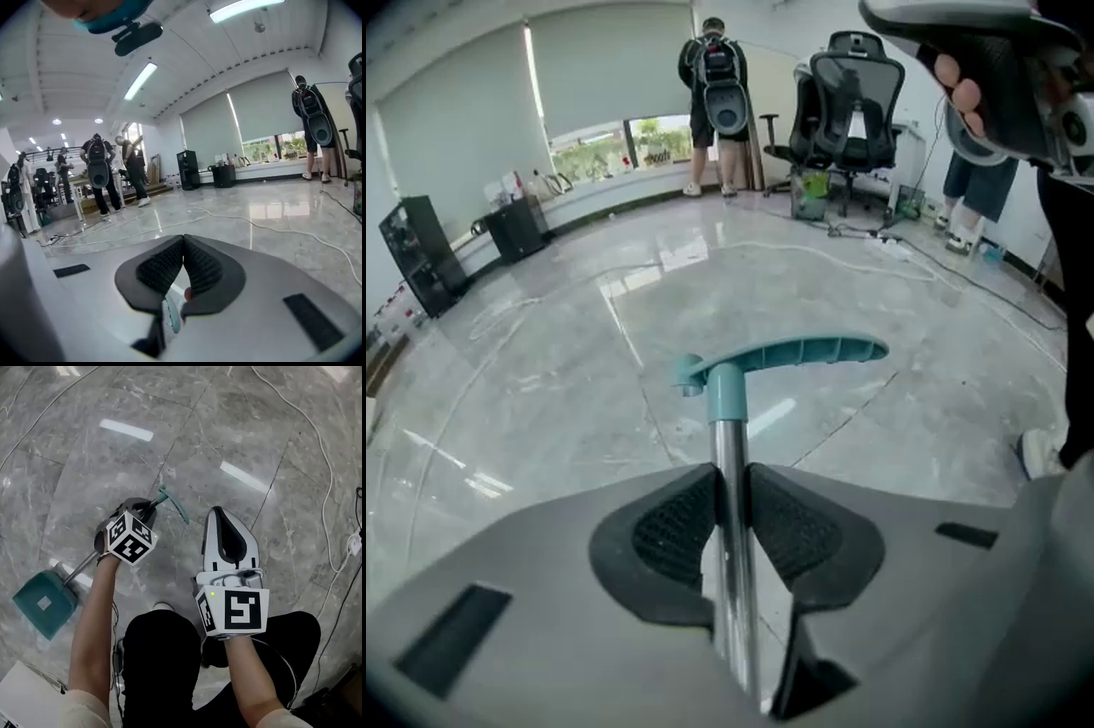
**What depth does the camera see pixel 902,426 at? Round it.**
Approx. 27 cm.

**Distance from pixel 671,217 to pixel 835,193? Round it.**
Approx. 149 cm.

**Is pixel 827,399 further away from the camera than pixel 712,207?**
No.

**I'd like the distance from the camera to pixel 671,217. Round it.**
Approx. 133 cm.

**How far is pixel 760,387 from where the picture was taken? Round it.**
Approx. 35 cm.

